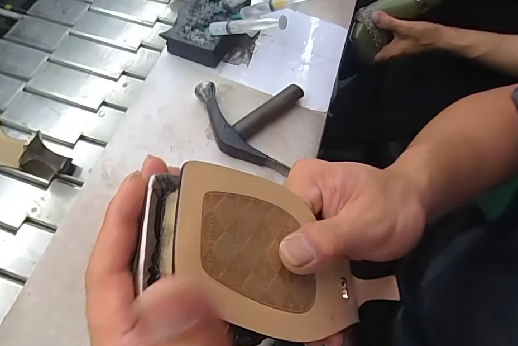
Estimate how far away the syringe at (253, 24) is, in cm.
45.7
